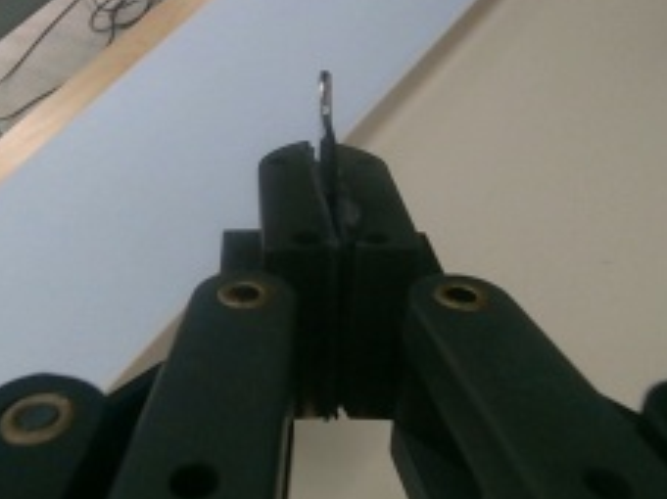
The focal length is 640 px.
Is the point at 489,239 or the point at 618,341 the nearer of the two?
the point at 618,341

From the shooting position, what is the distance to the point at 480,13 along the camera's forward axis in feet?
1.190

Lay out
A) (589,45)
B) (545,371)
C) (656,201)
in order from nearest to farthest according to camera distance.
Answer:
1. (545,371)
2. (656,201)
3. (589,45)

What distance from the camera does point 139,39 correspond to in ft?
1.790

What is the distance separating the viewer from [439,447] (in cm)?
7.9

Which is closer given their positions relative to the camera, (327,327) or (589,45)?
(327,327)

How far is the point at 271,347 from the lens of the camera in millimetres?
70

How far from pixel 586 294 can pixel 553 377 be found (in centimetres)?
19.0

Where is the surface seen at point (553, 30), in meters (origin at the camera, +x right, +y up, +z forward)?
(0.115, 0.115, 0.340)

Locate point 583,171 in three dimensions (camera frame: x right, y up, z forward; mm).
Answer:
(105, 33, 279)

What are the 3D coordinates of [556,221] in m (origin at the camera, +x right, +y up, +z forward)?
(0.089, 0.012, 0.267)

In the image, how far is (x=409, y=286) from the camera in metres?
0.090

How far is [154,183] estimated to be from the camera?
1.214ft

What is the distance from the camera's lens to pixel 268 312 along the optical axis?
7.6cm

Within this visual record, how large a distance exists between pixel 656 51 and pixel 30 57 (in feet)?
8.271

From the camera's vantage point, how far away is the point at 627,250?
0.250m

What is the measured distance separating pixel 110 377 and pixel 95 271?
0.072 metres

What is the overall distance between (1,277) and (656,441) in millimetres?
370

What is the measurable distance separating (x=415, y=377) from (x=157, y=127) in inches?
14.17

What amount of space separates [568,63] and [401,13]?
119 millimetres

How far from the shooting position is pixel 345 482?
0.740 feet

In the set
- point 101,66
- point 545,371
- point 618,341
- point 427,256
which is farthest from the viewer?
point 101,66
